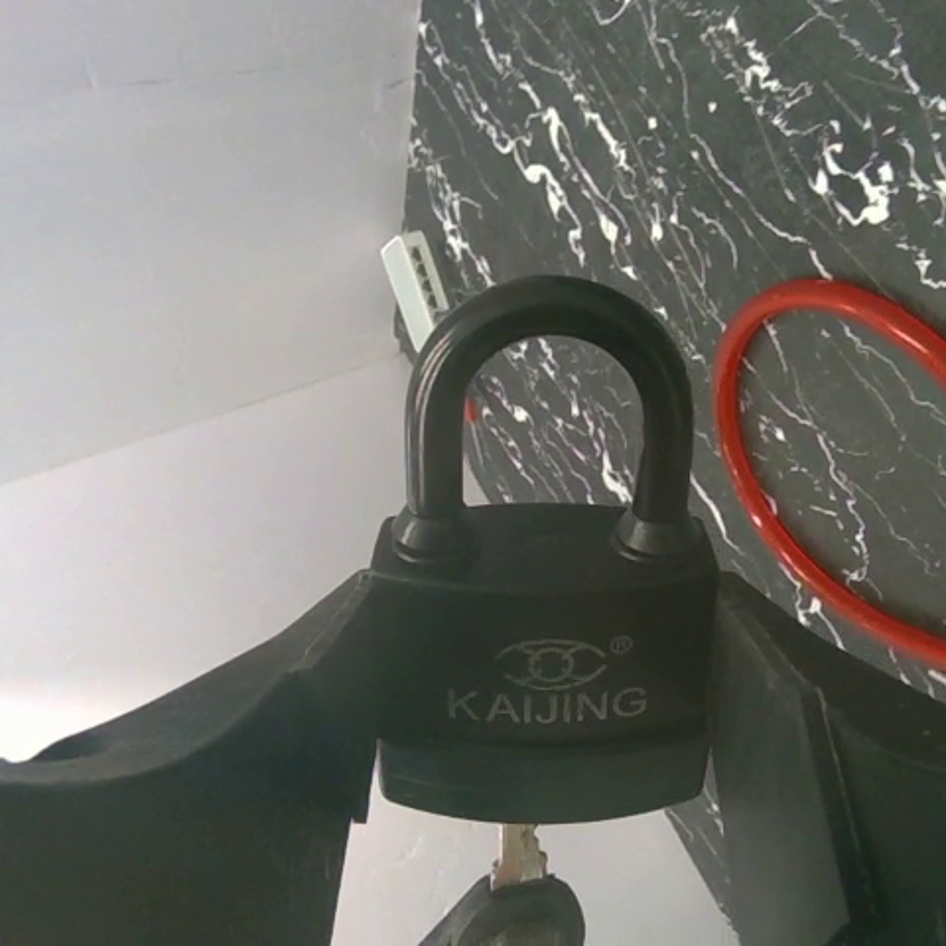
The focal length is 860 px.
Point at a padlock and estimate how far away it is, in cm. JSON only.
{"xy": [539, 600], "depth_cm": 12.7}
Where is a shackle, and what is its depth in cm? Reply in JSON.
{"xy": [533, 306], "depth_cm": 11.8}
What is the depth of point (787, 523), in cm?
46.3
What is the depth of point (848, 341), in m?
0.38
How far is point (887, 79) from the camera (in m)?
0.31
